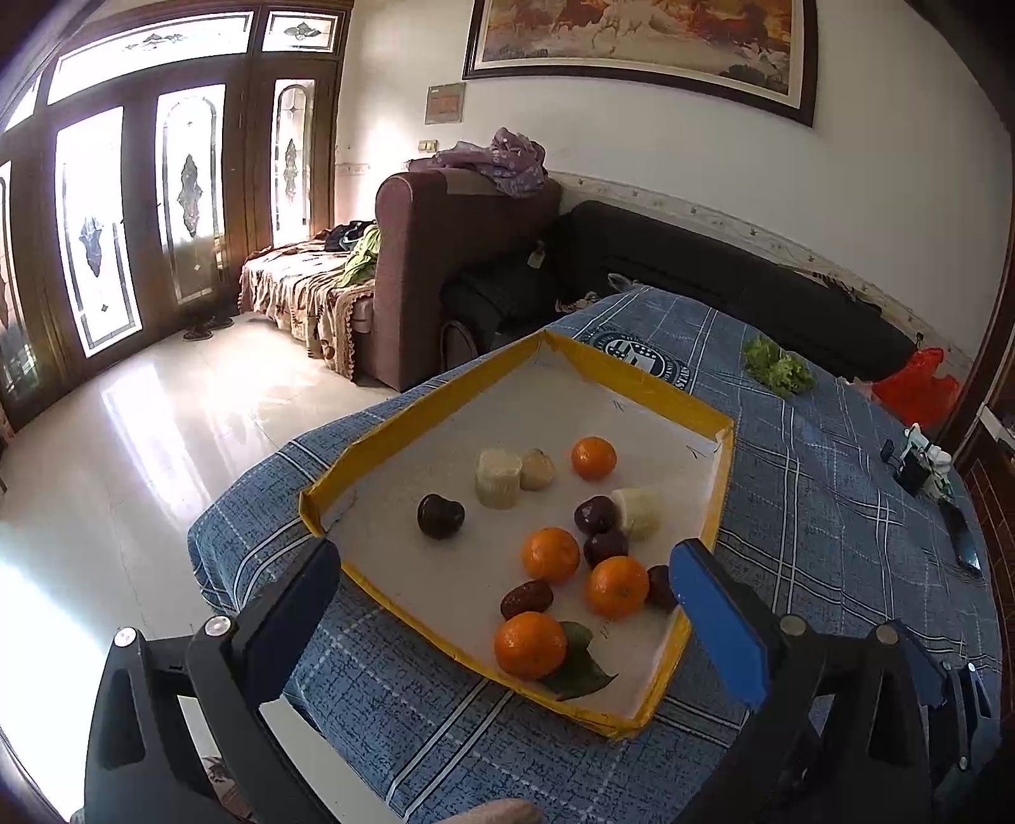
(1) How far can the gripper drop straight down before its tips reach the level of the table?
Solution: Approximately 0.099 m
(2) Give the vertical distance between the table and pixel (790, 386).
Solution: Approximately 0.017 m
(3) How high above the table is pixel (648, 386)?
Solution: Approximately 0.025 m
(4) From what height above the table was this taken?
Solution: Approximately 0.207 m
